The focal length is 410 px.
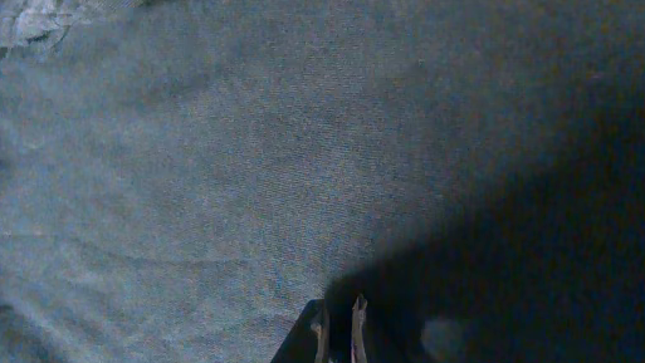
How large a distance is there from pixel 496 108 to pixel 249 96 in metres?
0.068

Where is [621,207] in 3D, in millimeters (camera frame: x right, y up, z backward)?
(55, -5, -72)

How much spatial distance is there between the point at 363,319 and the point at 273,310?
43 mm

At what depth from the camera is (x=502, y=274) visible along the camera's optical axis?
0.083m

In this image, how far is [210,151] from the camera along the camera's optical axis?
0.128 m

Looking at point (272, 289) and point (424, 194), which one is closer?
point (424, 194)

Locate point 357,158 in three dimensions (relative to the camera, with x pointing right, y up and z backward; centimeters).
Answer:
(0.9, 0.6, -10.1)

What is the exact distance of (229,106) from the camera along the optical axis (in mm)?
123

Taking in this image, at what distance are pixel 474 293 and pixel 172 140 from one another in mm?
104

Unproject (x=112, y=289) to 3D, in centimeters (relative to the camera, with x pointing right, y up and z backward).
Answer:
(-7.9, -4.1, -15.8)

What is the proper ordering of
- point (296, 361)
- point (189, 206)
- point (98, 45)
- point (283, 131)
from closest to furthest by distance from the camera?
point (296, 361) → point (283, 131) → point (189, 206) → point (98, 45)

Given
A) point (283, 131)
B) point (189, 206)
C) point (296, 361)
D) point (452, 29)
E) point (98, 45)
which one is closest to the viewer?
point (296, 361)

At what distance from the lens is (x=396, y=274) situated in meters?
0.096

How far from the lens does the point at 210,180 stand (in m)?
0.128

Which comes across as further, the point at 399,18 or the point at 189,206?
the point at 189,206

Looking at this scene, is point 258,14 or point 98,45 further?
point 98,45

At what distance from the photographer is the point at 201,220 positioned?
0.131 metres

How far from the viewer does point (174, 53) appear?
0.445 ft

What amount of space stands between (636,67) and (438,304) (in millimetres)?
61

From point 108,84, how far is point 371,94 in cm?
10.8

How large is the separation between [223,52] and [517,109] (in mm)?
85

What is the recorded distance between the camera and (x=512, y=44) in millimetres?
81

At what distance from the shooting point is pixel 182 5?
0.133 metres
